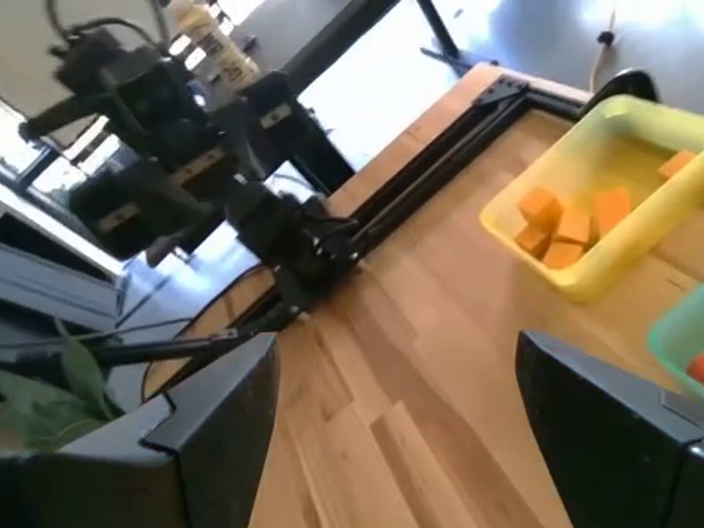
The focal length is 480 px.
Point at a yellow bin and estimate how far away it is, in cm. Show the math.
Pixel: (626, 138)
Edge pixels: (566, 134), (660, 239)
Span in pixels = sqrt((660 - 566)**2 + (239 - 134)**2) = 141 px
Actual span ~ 14.2 cm
Depth = focal length * actual span / span in pixels = 480 * 14.2 / 141 = 48.3 cm
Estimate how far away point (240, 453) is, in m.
0.08
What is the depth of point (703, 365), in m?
0.33
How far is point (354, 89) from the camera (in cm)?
305.0
